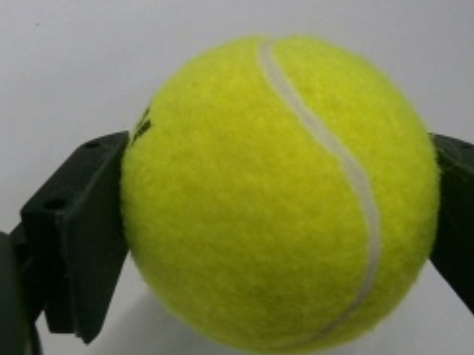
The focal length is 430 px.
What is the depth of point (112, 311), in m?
0.14
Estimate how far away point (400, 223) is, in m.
0.08
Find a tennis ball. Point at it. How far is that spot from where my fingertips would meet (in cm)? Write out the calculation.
Where the fingertips would meet: at (264, 180), depth ≈ 10.8 cm
Tennis ball: at (281, 170), depth ≈ 7.4 cm
Forward = object depth − fingertip depth = 7.4 − 10.8 = -3.4 cm
Right of the fingertips ≈ 0.2 cm
Down from the fingertips ≈ 0.0 cm
Straight-line distance = √(forward² + right² + down²) = √((-3.4)² + 0.2² + 0.0²) = 3.4 cm
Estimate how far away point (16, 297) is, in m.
0.06
